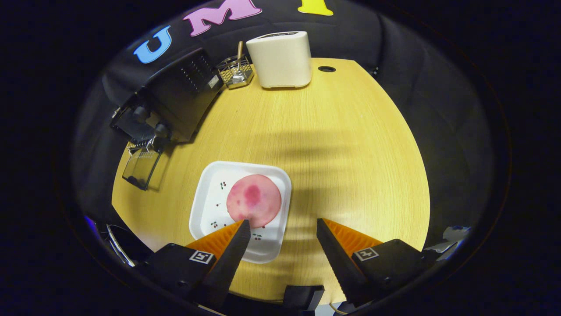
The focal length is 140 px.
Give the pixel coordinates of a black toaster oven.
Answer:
(168, 98)

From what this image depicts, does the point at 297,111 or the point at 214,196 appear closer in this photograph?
the point at 214,196

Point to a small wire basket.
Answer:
(236, 71)

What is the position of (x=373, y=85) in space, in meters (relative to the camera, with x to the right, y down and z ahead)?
(0.252, -0.254, 0.287)

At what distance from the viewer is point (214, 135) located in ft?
0.924

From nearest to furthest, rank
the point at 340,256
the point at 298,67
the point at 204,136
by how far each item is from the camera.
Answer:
the point at 340,256 → the point at 298,67 → the point at 204,136

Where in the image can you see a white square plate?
(210, 206)

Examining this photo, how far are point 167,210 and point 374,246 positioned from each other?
1.170 ft

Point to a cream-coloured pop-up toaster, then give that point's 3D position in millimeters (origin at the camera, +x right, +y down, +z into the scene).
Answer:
[280,59], at (-7, -241, 216)

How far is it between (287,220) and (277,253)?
2.30 inches

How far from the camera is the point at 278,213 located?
7.48 inches

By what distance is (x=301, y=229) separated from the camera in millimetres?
175

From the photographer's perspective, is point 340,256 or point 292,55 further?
point 292,55

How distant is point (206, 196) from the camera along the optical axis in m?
0.218

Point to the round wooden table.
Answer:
[341, 145]

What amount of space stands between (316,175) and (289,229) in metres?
0.096

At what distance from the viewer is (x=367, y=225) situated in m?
0.159

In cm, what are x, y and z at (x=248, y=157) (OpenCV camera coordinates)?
(-6.2, -1.3, 24.0)

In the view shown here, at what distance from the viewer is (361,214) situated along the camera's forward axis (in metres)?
0.169

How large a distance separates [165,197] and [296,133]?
0.329 metres

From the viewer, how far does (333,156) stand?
8.48 inches

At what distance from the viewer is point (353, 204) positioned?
177mm
